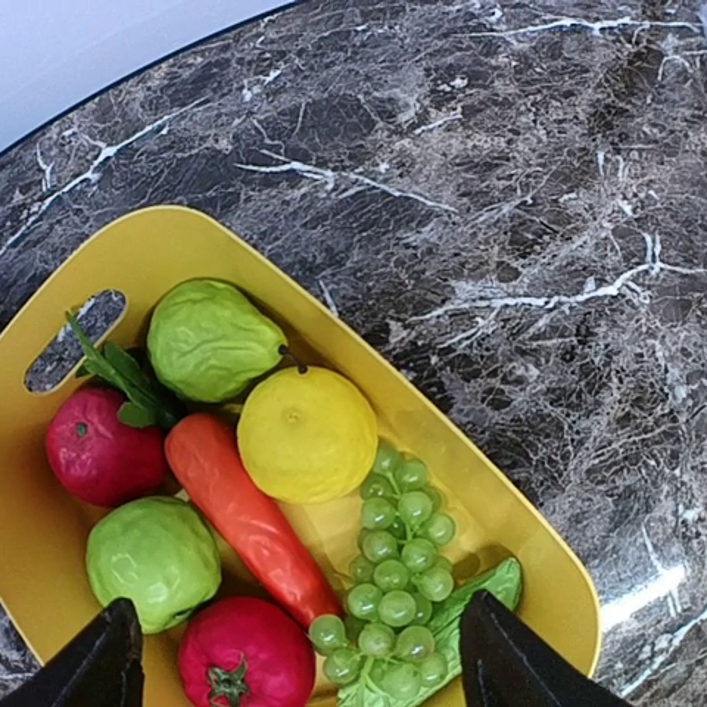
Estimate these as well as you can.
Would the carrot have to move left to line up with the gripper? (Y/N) N
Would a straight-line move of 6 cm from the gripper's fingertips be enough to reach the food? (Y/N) N
